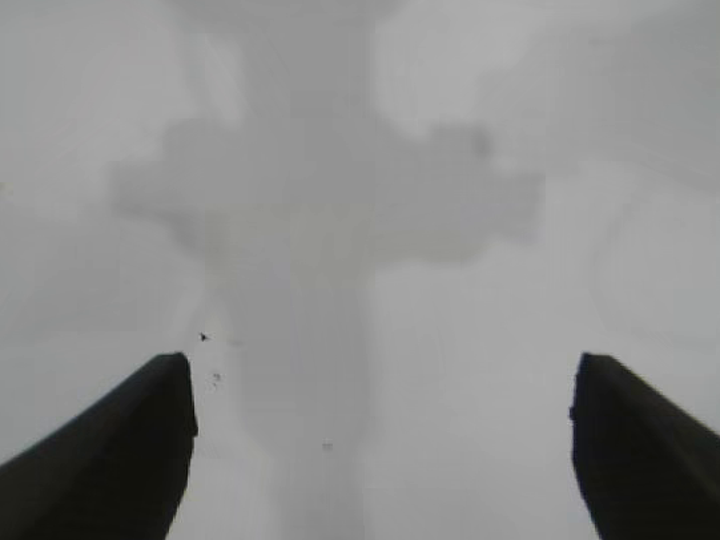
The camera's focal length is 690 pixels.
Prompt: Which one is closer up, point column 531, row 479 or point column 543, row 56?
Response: Point column 543, row 56

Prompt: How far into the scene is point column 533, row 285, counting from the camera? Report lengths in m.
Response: Around 0.298 metres

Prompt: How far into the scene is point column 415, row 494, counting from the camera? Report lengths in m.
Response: Around 0.336 metres

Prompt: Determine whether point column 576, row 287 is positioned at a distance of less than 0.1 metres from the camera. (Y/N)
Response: N

